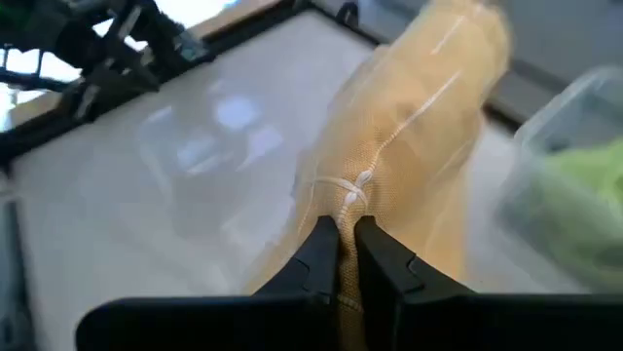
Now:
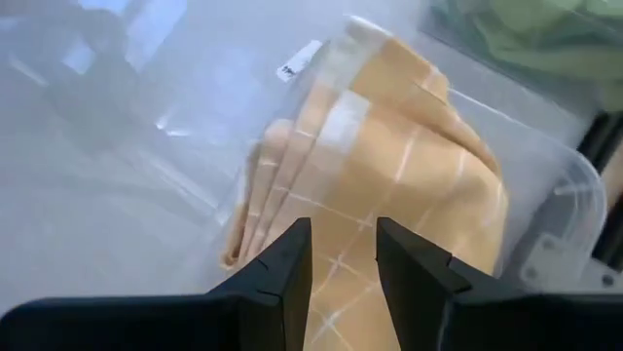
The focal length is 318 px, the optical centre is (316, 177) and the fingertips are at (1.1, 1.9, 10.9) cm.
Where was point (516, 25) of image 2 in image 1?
[577, 239]
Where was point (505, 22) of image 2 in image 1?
[568, 234]
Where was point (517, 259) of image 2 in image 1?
out of view
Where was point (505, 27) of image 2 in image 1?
[568, 238]
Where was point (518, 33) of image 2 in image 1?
[579, 245]
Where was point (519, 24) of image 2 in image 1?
[579, 239]
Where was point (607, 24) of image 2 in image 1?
out of view
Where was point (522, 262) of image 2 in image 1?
out of view
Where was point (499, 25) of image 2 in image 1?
[562, 235]
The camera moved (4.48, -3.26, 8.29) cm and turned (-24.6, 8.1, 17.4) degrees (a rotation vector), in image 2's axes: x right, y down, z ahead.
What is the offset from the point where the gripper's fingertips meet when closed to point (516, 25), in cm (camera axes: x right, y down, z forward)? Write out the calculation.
Match in image 1: (577, 239)
Lens distortion: small
Corrected for the turn = (577, 239) rotated by (24.6, -8.1, -17.4) degrees = (508, 30)
Parallax in x = 508 - 516 = -8 px, too small to triangulate
Estimated depth: about 26.3 cm
Right of the camera: about 16.8 cm
Down from the camera: about -12.7 cm
From the fingertips = (right, down, depth) - fingertips = (16.8, -12.7, 26.3) - (1.1, 1.9, 10.9) = (15.7, -14.6, 15.4) cm
If I closed now, would that point be between the fingertips? no
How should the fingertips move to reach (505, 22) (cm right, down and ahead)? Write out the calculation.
Match in image 1: (568, 234)
Lens distortion: small
Corrected for the turn = (568, 234) rotated by (24.6, -8.1, -17.4) degrees = (500, 28)
Parallax in y = 28 - 22 = 6 px, too small to triangulate
Estimated depth: about 26.8 cm
Right of the camera: about 16.2 cm
Down from the camera: about -13.2 cm
From the fingertips = (right, down, depth) - fingertips = (16.2, -13.2, 26.8) - (1.1, 1.9, 10.9) = (15.1, -15.1, 15.9) cm
If I closed now, would that point be between the fingertips? no
